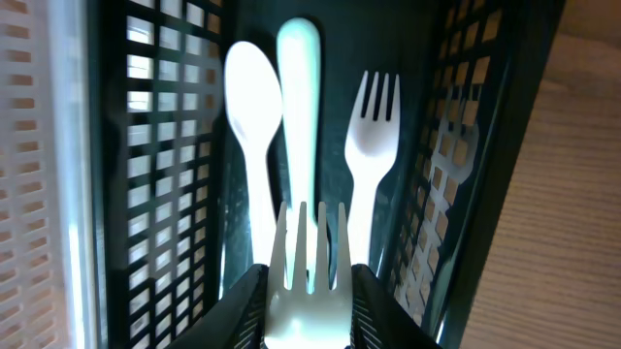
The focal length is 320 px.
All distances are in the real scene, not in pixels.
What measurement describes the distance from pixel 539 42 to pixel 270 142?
0.122 metres

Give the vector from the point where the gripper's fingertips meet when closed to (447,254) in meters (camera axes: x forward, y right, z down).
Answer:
(0.001, 0.043, -0.010)

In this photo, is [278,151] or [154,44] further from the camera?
[278,151]

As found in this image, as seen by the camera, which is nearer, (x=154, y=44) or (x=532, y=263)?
(x=154, y=44)

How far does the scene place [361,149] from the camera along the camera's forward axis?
0.159m

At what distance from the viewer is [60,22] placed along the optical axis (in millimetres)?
182

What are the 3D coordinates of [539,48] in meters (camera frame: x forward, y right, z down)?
(0.073, 0.055, -0.029)

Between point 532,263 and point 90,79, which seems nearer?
point 90,79

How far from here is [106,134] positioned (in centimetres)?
10.3

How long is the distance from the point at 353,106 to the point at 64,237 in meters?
0.217

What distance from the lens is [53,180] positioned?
0.672ft

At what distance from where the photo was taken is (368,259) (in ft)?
0.563

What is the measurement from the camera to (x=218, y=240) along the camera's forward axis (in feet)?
0.640

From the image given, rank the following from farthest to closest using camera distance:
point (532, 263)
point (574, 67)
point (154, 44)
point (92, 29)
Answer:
point (532, 263) > point (574, 67) > point (154, 44) > point (92, 29)

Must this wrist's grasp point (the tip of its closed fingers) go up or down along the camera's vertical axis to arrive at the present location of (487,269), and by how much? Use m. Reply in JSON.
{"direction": "down", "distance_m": 0.019}

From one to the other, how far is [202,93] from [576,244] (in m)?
0.204

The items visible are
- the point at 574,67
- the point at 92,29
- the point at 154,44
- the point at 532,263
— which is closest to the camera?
the point at 92,29

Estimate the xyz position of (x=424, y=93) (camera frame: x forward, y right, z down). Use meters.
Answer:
(0.150, 0.056, -0.038)

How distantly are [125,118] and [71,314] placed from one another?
0.203m

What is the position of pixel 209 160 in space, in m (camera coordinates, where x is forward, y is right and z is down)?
(0.168, -0.053, -0.007)

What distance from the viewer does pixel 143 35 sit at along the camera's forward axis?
0.109 metres

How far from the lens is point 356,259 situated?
170 mm

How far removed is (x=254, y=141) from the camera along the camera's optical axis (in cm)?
16.7

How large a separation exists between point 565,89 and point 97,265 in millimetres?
212

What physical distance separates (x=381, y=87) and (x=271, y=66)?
0.057 metres

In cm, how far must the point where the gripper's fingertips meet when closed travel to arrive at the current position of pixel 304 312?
1.4

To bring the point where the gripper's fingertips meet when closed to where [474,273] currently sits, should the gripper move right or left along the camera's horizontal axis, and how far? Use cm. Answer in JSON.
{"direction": "right", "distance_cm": 4.9}
